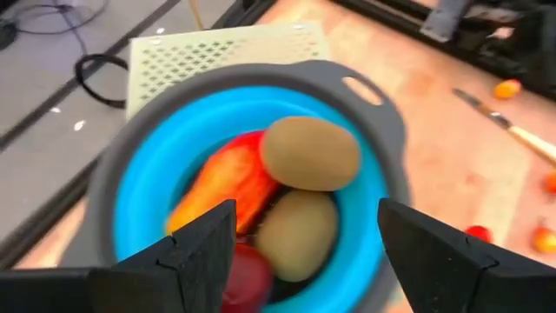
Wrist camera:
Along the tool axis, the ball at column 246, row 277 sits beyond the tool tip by 4.6 cm.
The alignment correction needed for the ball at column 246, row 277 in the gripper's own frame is 3.2 cm to the left and 7.7 cm down.
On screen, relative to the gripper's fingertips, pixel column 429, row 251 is lower.
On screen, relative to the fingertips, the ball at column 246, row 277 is lower.
